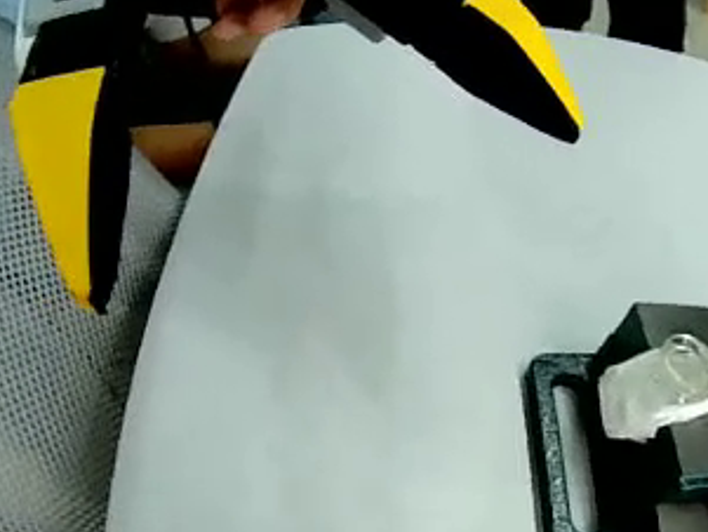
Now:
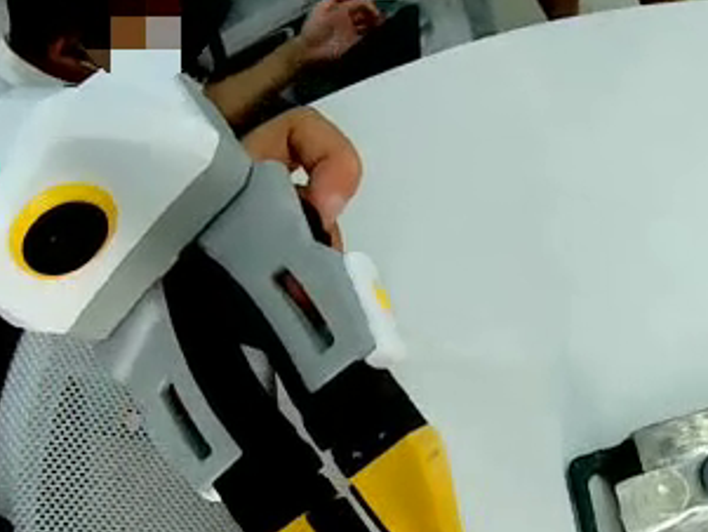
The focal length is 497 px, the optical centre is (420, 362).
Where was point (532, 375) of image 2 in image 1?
[493, 266]
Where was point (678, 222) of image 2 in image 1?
[668, 186]
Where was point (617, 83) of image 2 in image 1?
[622, 78]
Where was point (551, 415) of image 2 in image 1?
[510, 310]
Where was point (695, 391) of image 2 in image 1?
hidden
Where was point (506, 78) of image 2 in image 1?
hidden
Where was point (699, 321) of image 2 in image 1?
[685, 269]
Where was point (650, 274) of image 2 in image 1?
[636, 215]
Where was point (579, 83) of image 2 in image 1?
[586, 68]
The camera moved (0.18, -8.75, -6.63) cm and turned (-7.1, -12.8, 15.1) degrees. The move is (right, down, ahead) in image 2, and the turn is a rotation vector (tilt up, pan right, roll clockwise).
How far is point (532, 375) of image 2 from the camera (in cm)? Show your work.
Same point in image 1: (493, 266)
Lens distortion: small
With the camera's turn undone = (493, 266) rotated by (7.1, 12.8, -15.1) degrees = (576, 161)
Parallax in y = 161 - 375 = -214 px
Pixels from centre = 161 - 362 = -201 px
Depth = (focal length × move down - pixels from centre × move ahead) / parallax = (497 × (-8.75) - (-201) × (-6.63)) / (-214) = (-4348.75 - 1332.63) / (-214) = -5681.38 / (-214) = 26.5 cm
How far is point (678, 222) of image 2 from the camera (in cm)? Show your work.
Same point in image 1: (668, 186)
Lens distortion: too large to triangulate
Depth ≈ 26.9 cm
